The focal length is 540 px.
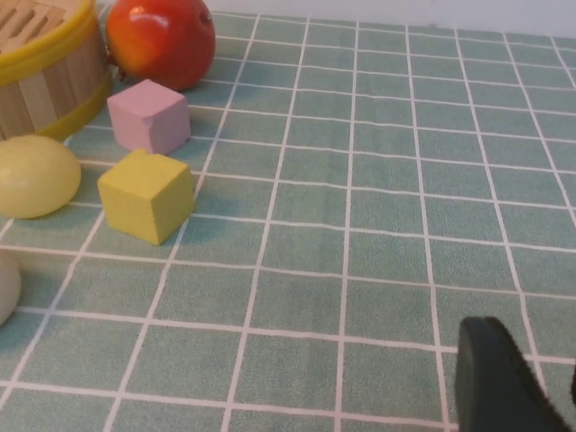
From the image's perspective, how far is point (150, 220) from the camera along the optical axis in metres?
0.30

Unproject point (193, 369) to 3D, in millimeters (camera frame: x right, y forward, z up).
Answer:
(-43, 250, -70)

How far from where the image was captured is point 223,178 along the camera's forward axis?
353 mm

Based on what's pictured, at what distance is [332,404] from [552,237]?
0.576 ft

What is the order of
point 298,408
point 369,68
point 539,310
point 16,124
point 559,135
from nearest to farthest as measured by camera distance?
point 298,408, point 539,310, point 16,124, point 559,135, point 369,68

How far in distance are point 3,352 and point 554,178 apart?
1.111 ft

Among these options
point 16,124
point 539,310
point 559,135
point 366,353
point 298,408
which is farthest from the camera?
point 559,135

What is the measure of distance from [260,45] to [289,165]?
17.5 centimetres

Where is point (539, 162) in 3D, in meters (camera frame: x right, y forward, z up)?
(0.176, 0.374, 0.037)

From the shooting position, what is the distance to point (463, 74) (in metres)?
0.46

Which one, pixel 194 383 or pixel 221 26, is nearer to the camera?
pixel 194 383

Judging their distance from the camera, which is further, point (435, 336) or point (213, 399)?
point (435, 336)

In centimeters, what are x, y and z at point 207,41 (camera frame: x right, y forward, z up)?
(-5.8, 40.1, 12.6)

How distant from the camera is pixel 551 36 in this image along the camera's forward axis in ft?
1.71

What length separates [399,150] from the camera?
38.0 centimetres

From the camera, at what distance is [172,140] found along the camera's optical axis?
368mm

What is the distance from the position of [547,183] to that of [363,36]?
9.34 inches

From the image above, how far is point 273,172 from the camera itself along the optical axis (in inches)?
14.16

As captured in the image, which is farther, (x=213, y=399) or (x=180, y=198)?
(x=180, y=198)

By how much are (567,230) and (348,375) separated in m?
0.17

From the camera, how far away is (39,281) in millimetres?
288

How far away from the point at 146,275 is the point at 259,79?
21.7 cm

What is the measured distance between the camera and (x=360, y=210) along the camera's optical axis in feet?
1.09
